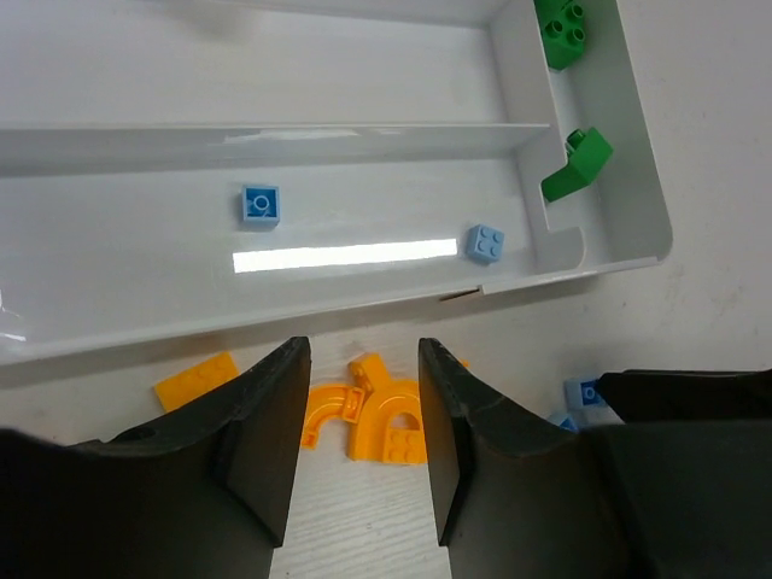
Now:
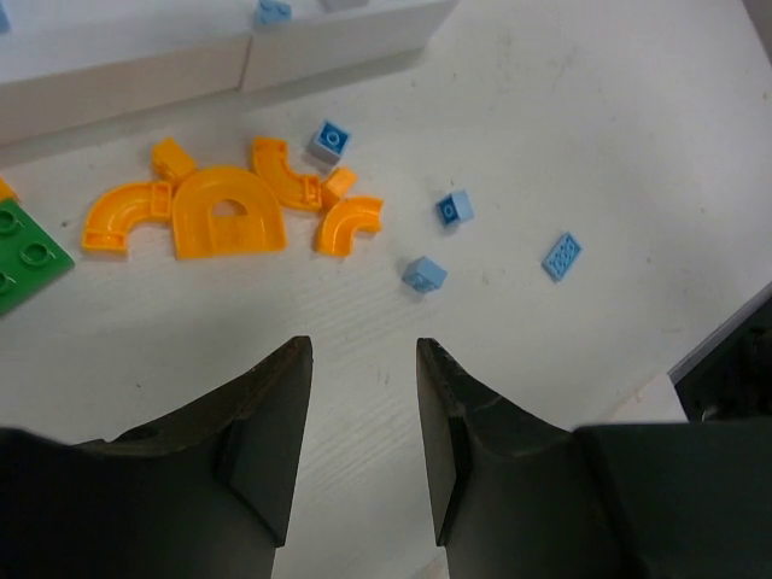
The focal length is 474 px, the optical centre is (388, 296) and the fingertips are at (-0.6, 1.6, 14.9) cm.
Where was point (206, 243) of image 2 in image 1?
[380, 449]
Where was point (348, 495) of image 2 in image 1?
out of view
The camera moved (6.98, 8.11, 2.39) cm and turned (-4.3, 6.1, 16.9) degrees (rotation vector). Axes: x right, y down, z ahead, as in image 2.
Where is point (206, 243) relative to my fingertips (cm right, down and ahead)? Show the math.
Same point in image 1: (380, 449)
Lens distortion: small
Corrected for the turn = (380, 449) rotated by (4.3, -6.1, -16.9) degrees = (370, 415)
Disparity in y = 415 - 243 = 172 px
Pixels from centre = 415 - 296 = 119 px
Depth = (focal length * move down - pixels from centre * move ahead) / disparity = (474 * 8.11 - 119 * 2.39) / 172 = (3844.14 - 284.41) / 172 = 3559.73 / 172 = 20.7 cm
Right of the camera = (x - centre x) * depth / focal length = (206 - 388) * 20.7 / 474 = -7.9 cm
Down from the camera = (y - centre y) * depth / focal length = (243 - 296) * 20.7 / 474 = -2.3 cm
Offset = (right, down, depth) - fingertips = (-7.9, -2.3, 20.7) - (-0.6, 1.6, 14.9) = (-7.3, -3.9, 5.8) cm
Between the fingers? no
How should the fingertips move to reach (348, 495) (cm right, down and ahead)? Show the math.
Same point in image 1: out of view, so can't triangulate
Depth ≈ 21.7 cm
Right of the camera = (x - centre x) * depth / focal length = (348 - 388) * 21.7 / 474 = -1.8 cm
Down from the camera = (y - centre y) * depth / focal length = (495 - 296) * 21.7 / 474 = 9.1 cm
Offset = (right, down, depth) - fingertips = (-1.8, 9.1, 21.7) - (-0.6, 1.6, 14.9) = (-1.2, 7.5, 6.8) cm
Between the fingers? no
